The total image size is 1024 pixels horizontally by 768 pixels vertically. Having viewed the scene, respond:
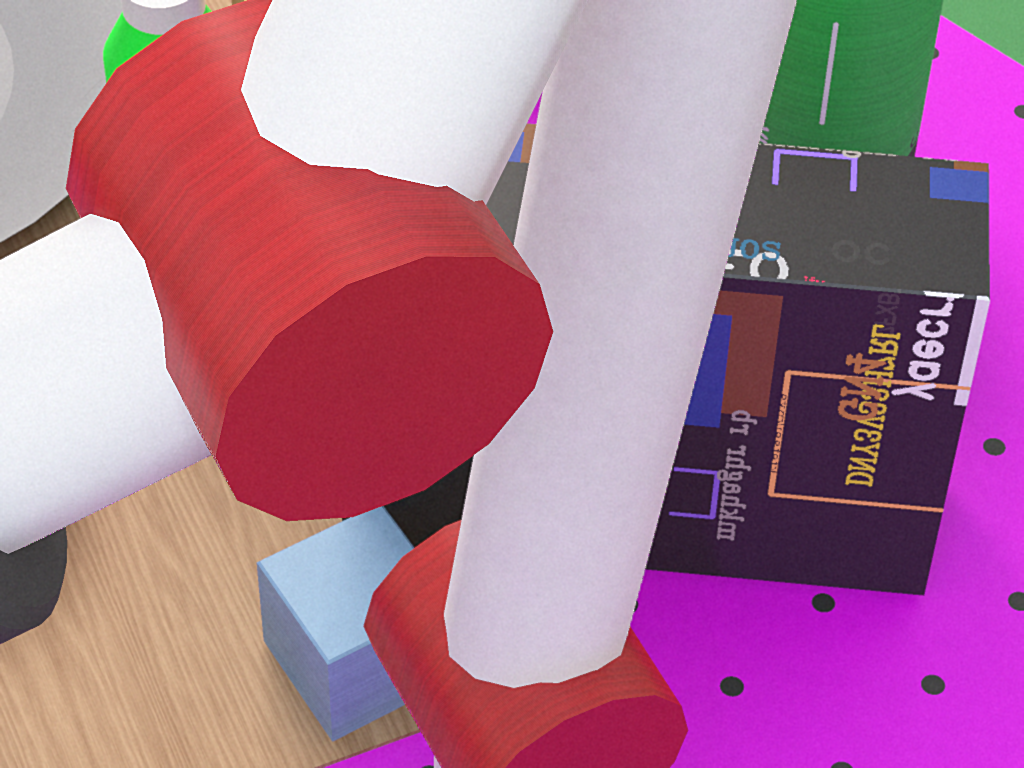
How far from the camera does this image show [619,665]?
71.1cm

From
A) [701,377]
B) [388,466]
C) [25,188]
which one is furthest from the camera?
[25,188]

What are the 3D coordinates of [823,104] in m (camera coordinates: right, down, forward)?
(0.113, -0.101, 1.027)

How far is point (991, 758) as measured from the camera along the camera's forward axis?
0.948 metres

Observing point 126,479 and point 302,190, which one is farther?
point 126,479

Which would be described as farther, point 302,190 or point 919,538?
point 919,538

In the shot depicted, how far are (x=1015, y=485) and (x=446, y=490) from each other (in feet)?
0.691

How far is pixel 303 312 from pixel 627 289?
6.70 inches

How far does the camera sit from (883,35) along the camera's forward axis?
1.003 metres

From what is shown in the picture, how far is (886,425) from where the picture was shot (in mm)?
917

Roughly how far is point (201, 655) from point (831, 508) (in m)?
0.220

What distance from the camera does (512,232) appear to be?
880mm

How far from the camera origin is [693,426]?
928mm

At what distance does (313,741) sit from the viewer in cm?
94.5

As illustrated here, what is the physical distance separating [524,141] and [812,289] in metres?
0.106

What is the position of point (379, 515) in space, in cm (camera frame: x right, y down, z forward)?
(-4.4, 4.4, 94.6)

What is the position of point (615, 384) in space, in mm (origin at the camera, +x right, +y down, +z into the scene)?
(23, 0, 623)

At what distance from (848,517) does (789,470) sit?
0.032m

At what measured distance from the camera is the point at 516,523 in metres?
0.664

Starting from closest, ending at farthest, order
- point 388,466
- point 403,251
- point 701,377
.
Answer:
point 403,251 → point 388,466 → point 701,377

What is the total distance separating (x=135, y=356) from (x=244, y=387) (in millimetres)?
29

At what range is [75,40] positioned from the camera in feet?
3.740

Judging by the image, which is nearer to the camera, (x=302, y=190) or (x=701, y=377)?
(x=302, y=190)
